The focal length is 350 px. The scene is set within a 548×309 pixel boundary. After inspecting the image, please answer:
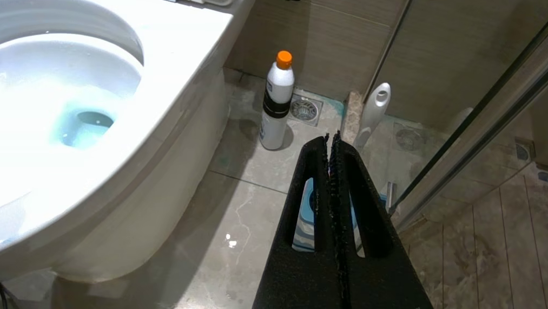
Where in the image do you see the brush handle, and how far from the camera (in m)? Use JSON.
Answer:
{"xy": [376, 112], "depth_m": 0.460}

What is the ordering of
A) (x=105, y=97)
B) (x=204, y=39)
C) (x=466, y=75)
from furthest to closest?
(x=466, y=75) → (x=105, y=97) → (x=204, y=39)

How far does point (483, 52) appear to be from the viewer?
79.6 centimetres

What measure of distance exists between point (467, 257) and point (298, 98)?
2.028ft

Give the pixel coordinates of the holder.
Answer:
(305, 214)

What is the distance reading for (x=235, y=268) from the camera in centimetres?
73.2

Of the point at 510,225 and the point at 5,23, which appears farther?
the point at 510,225

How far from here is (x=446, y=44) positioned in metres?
0.80

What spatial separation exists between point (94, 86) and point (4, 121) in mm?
138

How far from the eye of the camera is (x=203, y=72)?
0.50 meters

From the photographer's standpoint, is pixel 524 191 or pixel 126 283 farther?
pixel 524 191

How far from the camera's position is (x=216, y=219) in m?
0.79

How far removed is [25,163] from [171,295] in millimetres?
345

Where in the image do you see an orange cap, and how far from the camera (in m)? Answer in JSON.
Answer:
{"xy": [284, 59], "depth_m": 0.725}

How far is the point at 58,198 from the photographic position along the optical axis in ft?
1.15

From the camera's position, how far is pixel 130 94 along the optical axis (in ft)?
1.91

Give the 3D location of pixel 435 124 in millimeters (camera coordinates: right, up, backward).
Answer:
(480, 88, -1004)

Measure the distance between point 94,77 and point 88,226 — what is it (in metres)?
0.31

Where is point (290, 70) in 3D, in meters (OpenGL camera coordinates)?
(0.037, 0.180, -0.752)

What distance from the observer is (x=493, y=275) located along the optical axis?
78.9 centimetres
